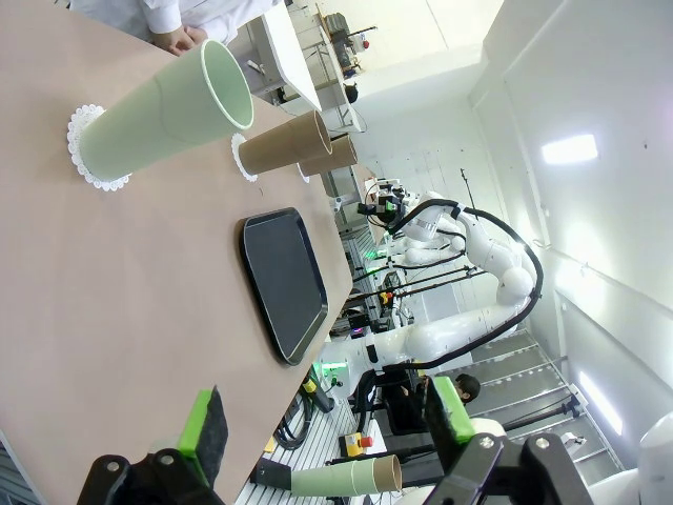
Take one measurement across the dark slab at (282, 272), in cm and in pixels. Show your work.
Real span ≈ 27.8 cm
Opposite edges: (264, 215), (307, 346)
Span in pixels = √((307 - 264)² + (346 - 215)²) = 138 px
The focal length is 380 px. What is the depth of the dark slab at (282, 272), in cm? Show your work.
Distance = focal length × real span / span in pixels = 380 × 27.8 / 138 = 76.6 cm
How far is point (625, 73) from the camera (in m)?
1.727
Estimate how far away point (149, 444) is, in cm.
28.8
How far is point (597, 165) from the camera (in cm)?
244.5
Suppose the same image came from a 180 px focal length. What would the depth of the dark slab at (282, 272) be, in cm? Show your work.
Distance = focal length × real span / span in pixels = 180 × 27.8 / 138 = 36.3 cm
